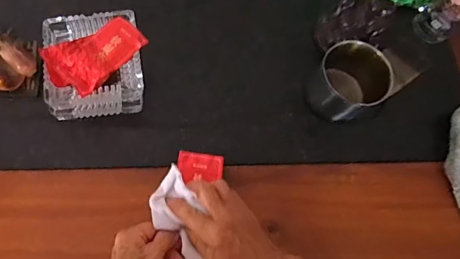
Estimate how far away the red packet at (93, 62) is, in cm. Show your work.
Edges: (49, 79), (146, 38)
Physical size: about 13.4 cm
Size in the image = sqrt((146 - 49)^2 + (79 - 38)^2) = 105 px
Focal length: about 410 px
Distance = focal length * physical size / size in the image = 410 * 13.4 / 105 = 52.3 cm
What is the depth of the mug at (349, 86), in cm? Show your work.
Edges: (305, 84), (394, 84)
Physical size: about 11.7 cm
Size in the image = 394 - 305 = 89 px
Distance = focal length * physical size / size in the image = 410 * 11.7 / 89 = 53.9 cm
